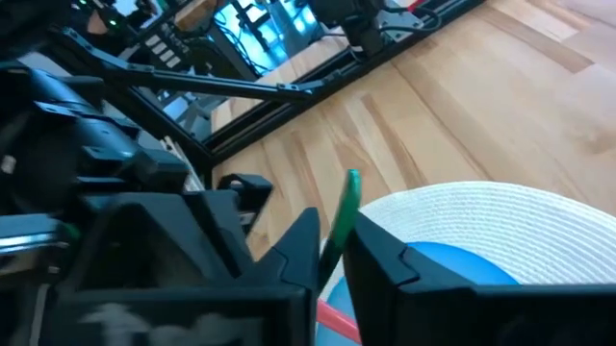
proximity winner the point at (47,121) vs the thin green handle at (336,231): The thin green handle at (336,231).
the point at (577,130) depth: 31.4 cm.
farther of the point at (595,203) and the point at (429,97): The point at (429,97).
